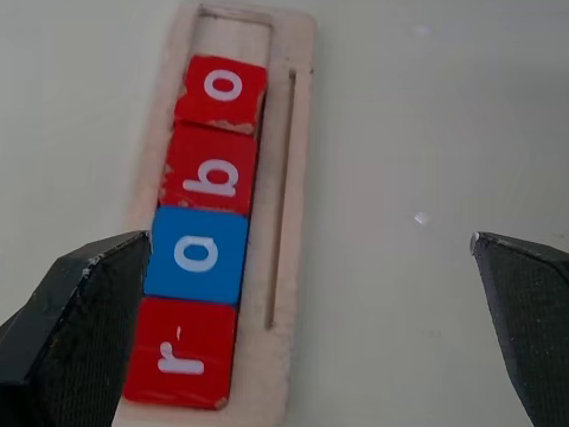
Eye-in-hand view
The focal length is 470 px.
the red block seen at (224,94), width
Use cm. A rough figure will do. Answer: Somewhere near 3 cm.
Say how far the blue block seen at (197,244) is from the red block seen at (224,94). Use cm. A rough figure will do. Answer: I'd say 6 cm.
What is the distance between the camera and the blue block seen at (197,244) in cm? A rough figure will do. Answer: The blue block seen at (197,244) sits about 16 cm away.
